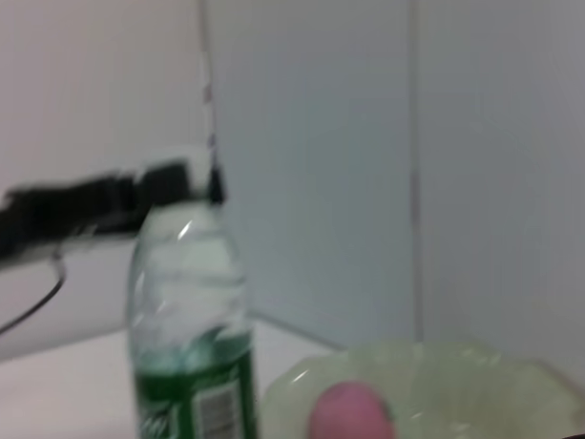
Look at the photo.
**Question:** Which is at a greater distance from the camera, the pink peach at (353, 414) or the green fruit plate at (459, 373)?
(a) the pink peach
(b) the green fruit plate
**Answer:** b

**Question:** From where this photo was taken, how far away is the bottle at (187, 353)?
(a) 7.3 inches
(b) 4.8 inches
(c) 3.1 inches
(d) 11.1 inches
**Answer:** d

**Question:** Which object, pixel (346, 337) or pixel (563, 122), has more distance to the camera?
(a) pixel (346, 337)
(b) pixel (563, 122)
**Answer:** a

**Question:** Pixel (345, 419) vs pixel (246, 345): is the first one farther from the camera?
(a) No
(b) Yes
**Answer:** b

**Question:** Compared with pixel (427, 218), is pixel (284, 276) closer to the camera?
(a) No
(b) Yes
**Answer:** a

